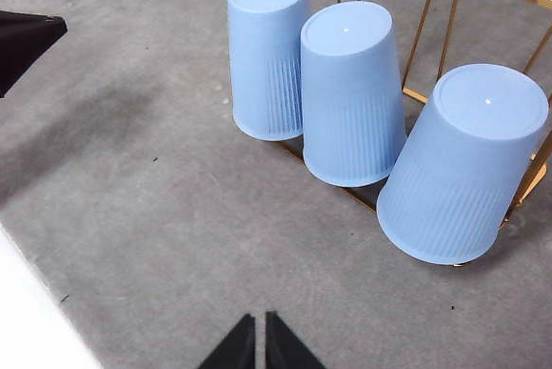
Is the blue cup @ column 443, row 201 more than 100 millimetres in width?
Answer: No.
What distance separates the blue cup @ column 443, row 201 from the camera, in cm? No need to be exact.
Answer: 24 centimetres.
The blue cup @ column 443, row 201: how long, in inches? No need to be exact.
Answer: 5 inches.
